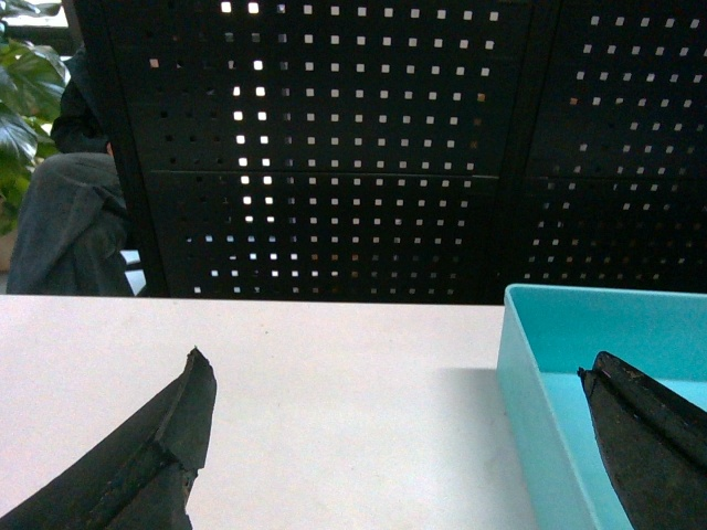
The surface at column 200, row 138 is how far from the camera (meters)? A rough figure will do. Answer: 0.69 meters.
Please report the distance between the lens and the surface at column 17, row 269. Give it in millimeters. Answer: 992 millimeters.
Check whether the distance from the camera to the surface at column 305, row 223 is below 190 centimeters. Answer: Yep.
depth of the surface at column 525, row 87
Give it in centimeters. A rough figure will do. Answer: 68 centimeters.
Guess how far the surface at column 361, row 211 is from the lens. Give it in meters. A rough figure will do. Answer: 0.77 meters.
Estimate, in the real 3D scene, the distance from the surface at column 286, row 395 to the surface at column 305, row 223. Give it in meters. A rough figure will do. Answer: 0.40 meters.
